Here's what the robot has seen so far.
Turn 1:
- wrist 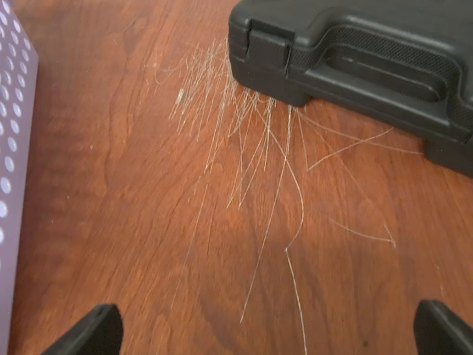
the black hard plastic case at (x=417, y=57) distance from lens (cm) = 19.8
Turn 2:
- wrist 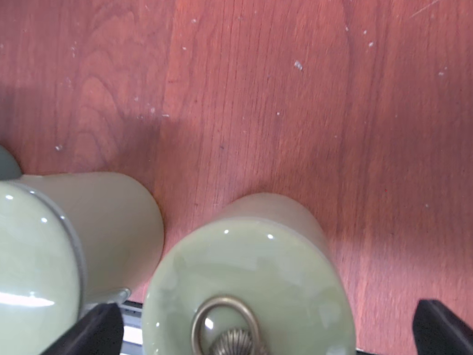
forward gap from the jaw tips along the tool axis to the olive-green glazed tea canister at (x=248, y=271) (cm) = 1.1
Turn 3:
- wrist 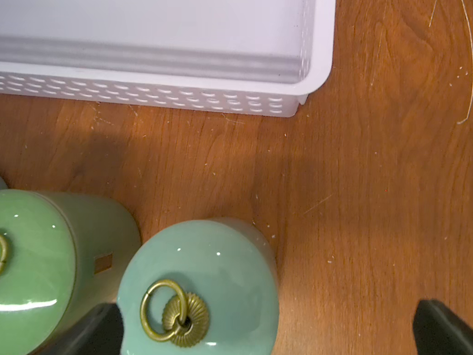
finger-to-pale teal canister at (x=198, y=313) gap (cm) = 5.6
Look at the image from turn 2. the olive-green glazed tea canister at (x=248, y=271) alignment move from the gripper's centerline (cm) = left 0.8, up 0.8
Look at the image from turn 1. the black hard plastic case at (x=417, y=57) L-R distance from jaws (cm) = right 9.2
